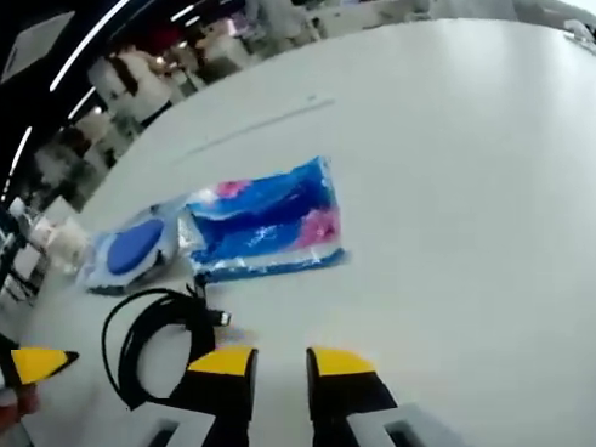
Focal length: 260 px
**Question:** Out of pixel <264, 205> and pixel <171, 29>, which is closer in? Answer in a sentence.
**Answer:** Looking at pixel <264, 205> and pixel <171, 29>, what sits nearer the lens is pixel <264, 205>.

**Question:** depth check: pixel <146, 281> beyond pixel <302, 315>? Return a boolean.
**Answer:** True

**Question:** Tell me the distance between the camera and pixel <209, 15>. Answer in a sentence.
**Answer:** Judging by eye, pixel <209, 15> is 2111 mm from the camera.

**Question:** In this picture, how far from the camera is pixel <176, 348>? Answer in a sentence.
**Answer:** The z-distance from the camera to pixel <176, 348> is 162 mm.

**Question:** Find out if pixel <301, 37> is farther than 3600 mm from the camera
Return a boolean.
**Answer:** False

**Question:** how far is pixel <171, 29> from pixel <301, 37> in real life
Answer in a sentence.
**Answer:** Measured in 3D, the distance from pixel <301, 37> to pixel <171, 29> is 1910 mm.

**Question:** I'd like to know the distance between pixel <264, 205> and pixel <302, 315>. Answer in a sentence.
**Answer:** In the real scene, pixel <264, 205> and pixel <302, 315> are separated by 88 mm, point to point.

